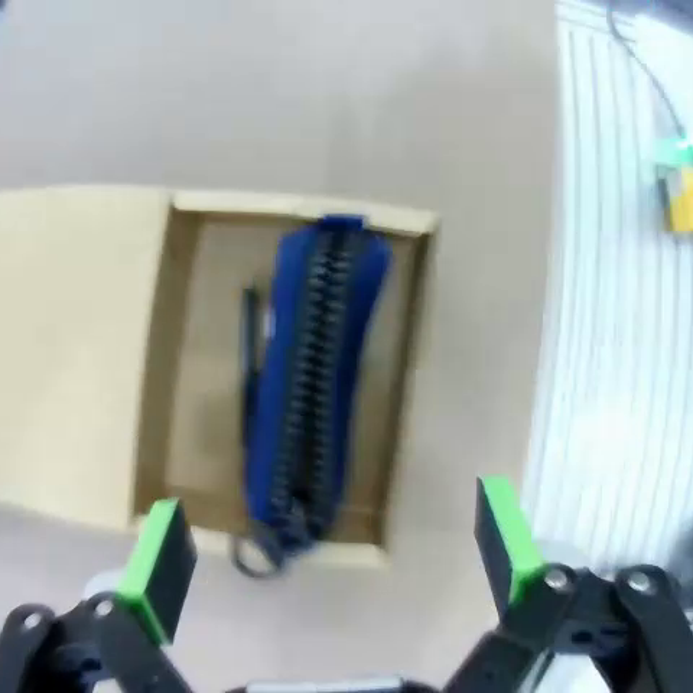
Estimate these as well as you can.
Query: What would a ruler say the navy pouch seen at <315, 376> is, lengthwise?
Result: About 22 cm
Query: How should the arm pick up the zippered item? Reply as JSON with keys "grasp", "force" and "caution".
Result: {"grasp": "close the jaws across its narrow width, near the middle", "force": "light to moderate, since it looks soft", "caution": "avoid snagging the loop at its near end or catching the sides around it"}
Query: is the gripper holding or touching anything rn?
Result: No, the jaws are open with nothing gripped between them.
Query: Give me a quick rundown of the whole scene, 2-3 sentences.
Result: A blue pouch with a dark zipper lies in an open tan cardboard box on a pale surface, with a thin dark item beside it and the box's flap folded out to the left. A white ribbed surface runs down the right side, with a cable and a yellow and green object near the top right. Two black gripper fingers with bright green pads come in from the bottom, and the picture is blurry.
